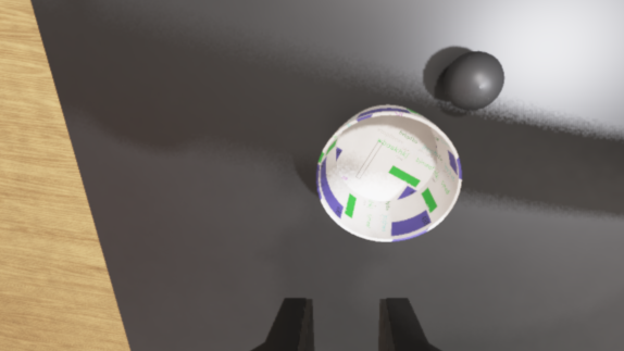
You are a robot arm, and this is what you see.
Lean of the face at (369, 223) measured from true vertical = 8°
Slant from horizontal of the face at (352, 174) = 0°
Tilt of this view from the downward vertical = 28°
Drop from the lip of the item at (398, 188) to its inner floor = 4.9 centimeters
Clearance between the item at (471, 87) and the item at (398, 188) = 1.9 centimeters
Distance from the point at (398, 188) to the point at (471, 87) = 10.9 centimeters
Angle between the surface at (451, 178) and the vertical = 7°
